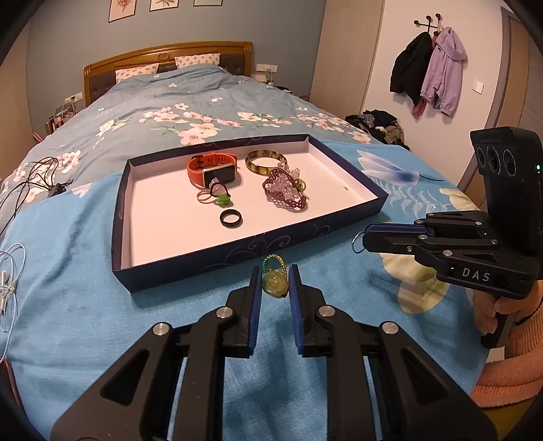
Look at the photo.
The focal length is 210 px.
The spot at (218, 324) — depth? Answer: 71 mm
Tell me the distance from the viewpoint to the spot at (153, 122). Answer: 490 mm
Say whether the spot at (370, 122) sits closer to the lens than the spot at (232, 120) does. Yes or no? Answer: No
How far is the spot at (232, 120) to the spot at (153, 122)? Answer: 330 mm
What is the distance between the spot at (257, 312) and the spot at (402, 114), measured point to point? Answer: 1906 mm
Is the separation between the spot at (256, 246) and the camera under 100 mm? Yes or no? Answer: No
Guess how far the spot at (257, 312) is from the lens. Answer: 89 mm
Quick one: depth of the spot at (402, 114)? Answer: 1356 mm
